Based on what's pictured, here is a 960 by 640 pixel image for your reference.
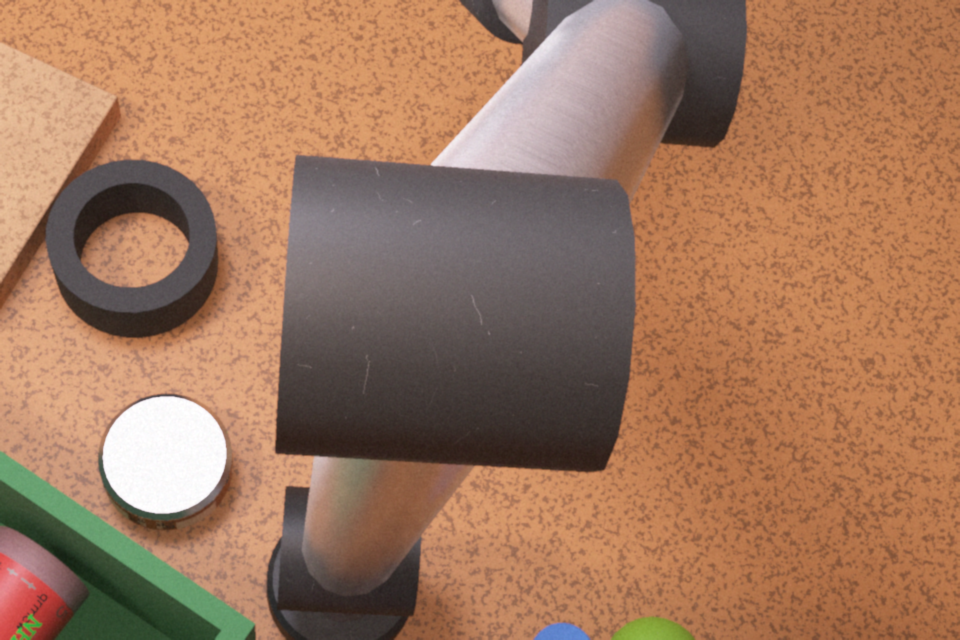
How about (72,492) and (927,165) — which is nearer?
(72,492)

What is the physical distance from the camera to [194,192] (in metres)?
1.086

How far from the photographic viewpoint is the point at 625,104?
516 mm

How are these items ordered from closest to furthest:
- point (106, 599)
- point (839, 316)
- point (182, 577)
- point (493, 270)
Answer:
point (493, 270) → point (182, 577) → point (106, 599) → point (839, 316)

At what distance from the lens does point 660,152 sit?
1.197 meters

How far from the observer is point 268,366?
1.099 m

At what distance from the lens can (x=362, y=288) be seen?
358mm

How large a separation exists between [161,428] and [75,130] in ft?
0.741

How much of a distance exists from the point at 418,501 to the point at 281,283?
0.612m

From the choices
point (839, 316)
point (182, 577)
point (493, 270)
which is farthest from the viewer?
point (839, 316)

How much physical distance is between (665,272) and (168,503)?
1.281 ft

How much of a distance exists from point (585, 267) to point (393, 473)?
0.128 meters

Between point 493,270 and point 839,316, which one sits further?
point 839,316

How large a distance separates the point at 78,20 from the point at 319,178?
33.98 inches

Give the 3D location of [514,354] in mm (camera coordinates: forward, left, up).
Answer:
(363, -8, -8)

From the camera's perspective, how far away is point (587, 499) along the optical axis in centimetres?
109.3

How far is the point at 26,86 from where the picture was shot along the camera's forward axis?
1.118 meters

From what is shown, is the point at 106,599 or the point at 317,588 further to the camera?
the point at 106,599

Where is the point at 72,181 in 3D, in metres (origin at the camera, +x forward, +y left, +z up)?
(1.078, 0.273, 0.093)

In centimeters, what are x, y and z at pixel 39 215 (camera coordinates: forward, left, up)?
(108.4, 29.7, 7.0)

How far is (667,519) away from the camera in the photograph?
1095mm

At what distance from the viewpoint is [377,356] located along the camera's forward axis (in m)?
0.360

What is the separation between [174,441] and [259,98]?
278 mm
